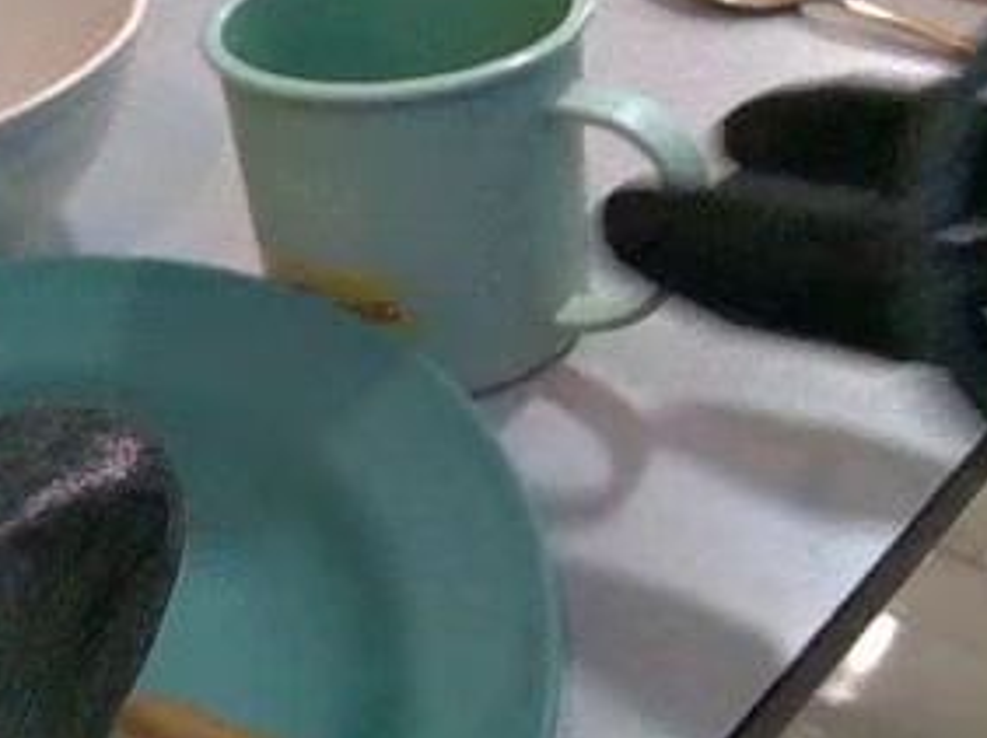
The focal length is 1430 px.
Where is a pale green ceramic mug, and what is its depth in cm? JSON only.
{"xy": [407, 99], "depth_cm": 26.2}
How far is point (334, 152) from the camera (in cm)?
27.1
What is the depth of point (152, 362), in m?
0.289
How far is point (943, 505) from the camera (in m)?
0.276
